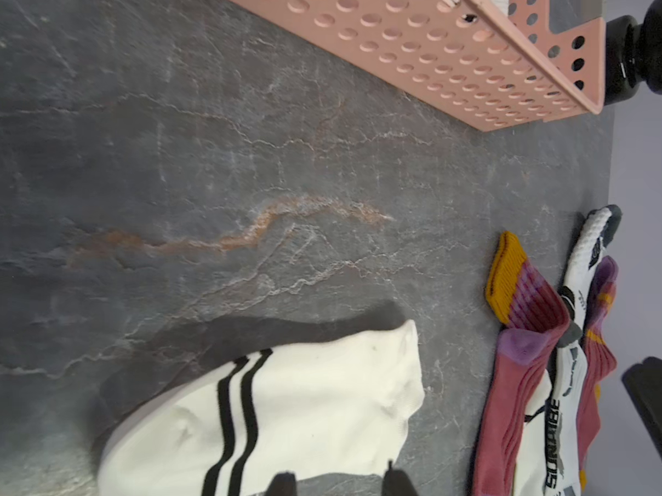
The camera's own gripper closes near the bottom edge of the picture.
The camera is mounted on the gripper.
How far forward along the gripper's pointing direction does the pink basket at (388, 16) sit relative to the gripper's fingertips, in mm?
138 millimetres

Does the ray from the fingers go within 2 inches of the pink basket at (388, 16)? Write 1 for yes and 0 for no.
0

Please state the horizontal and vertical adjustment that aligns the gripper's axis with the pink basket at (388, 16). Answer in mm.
right 25 millimetres; up 114 millimetres

